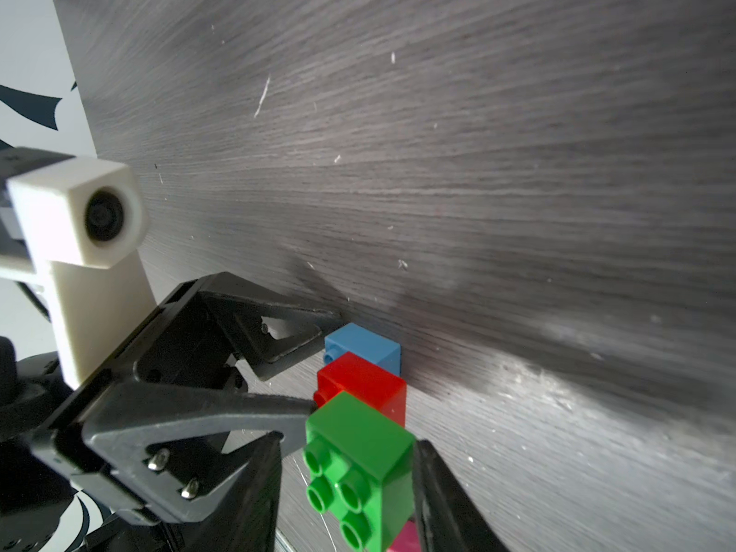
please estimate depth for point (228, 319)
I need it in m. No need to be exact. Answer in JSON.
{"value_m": 0.17}
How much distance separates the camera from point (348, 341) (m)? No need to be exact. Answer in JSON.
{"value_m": 0.14}
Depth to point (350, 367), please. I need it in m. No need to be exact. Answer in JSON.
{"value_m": 0.12}
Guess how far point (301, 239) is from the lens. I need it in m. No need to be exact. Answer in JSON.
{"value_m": 0.17}
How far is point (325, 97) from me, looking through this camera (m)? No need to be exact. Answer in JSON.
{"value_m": 0.13}
